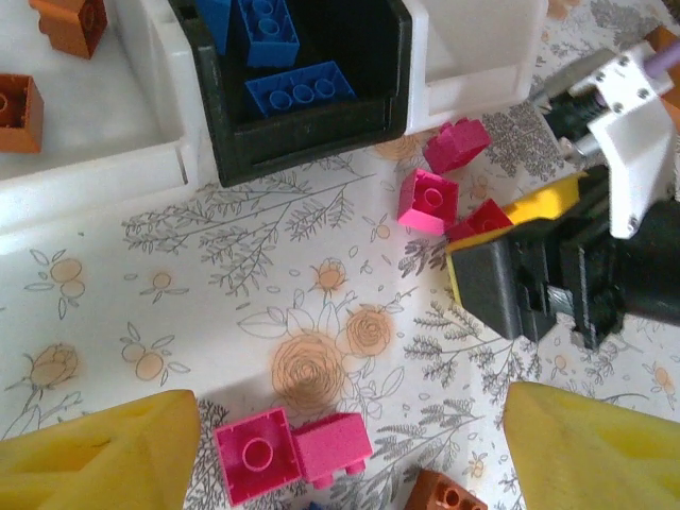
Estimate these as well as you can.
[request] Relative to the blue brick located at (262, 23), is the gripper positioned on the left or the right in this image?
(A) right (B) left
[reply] A
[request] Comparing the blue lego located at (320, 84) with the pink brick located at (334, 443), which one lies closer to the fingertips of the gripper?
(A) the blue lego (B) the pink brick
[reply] B
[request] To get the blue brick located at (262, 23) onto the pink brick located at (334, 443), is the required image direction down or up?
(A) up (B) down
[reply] B
